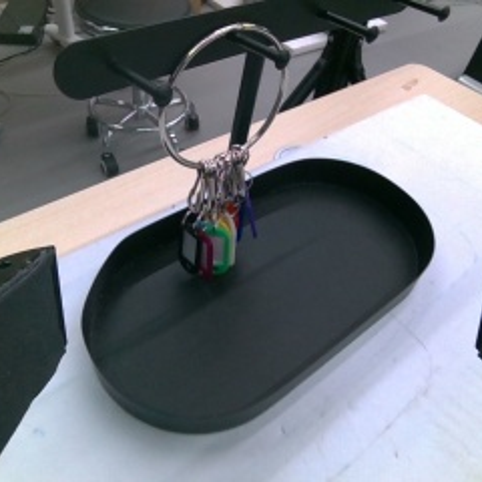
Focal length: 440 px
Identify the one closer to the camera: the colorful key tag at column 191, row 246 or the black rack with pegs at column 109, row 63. the black rack with pegs
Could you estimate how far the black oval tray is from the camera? around 0.380 metres
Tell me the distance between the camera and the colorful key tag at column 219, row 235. around 0.307 metres
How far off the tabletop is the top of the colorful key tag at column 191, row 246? around 0.067 metres
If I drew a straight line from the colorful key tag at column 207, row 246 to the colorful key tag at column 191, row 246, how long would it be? around 0.012 metres
